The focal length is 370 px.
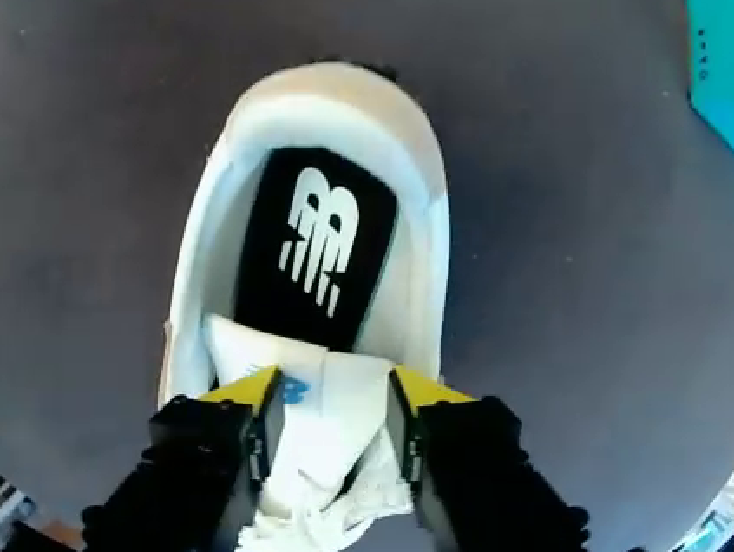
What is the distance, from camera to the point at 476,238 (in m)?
0.195

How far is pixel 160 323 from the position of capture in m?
0.199

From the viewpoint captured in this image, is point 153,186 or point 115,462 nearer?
point 153,186

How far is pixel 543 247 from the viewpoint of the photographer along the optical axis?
0.198 m

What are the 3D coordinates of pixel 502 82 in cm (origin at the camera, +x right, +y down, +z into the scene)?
(7.7, -10.4, 17.2)

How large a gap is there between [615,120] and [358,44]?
168 mm

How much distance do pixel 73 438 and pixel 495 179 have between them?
0.390 m

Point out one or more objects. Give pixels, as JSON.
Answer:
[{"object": "tongue", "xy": [311, 434]}]

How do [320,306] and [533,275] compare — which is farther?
[533,275]

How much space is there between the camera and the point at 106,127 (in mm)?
164

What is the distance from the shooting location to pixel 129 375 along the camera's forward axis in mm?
208

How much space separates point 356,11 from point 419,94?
0.058 metres

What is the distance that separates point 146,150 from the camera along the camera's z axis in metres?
0.171

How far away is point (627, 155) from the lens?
0.186m

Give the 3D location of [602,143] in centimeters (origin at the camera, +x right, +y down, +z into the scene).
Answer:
(15.0, -7.7, 18.3)

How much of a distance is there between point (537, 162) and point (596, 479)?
30.7 cm

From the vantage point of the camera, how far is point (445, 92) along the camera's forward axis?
172mm

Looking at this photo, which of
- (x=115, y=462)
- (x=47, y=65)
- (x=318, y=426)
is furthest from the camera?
(x=115, y=462)
